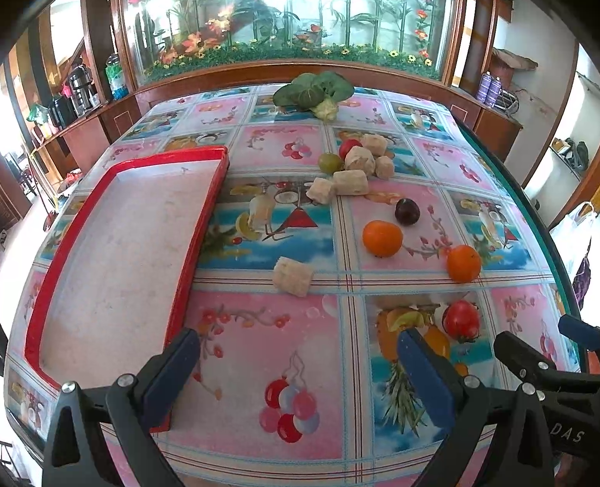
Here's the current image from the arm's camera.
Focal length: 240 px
> In the actual world, pixel <93, 271> is how far from pixel <153, 143>? Roughly is fine.
0.27 m
> Could you estimate how far pixel <434, 221> is from the camera? Roughly is fine.
0.24 m
> depth from camera for pixel <93, 271>
Roughly is fine.
0.18 m
> Along the viewing direction, how far away is pixel <311, 421>? Roughly is fine.
0.12 m
> how far is pixel <438, 406> from pixel <311, 421> in real life
Roughly is fine.
0.10 m
> What's the depth to pixel <153, 143>? Roughly is fine.
0.35 m
